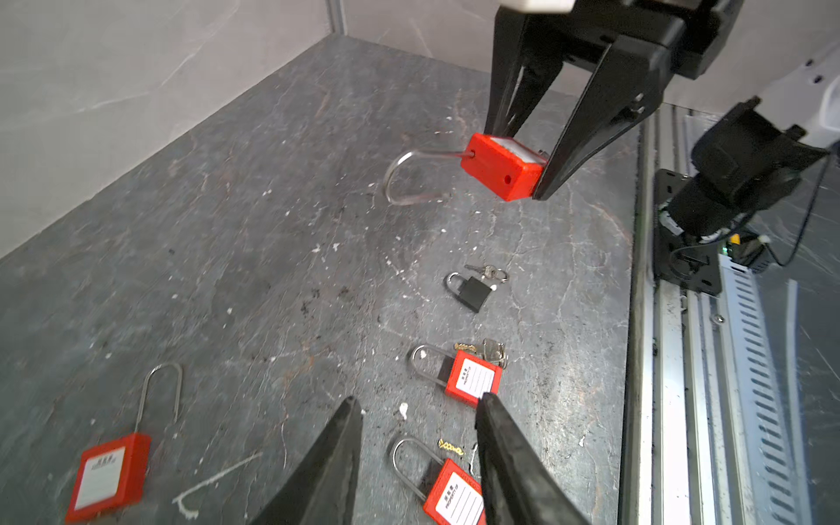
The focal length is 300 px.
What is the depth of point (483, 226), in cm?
40.1
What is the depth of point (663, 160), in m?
0.486
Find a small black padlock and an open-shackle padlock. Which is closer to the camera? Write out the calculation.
Small black padlock: at (474, 292), depth: about 33.4 cm
Open-shackle padlock: at (453, 504), depth: about 22.6 cm
Depths: 22.6 < 33.4
Answer: open-shackle padlock
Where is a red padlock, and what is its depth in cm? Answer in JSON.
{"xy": [112, 471], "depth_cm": 23.1}
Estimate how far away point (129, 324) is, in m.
0.316
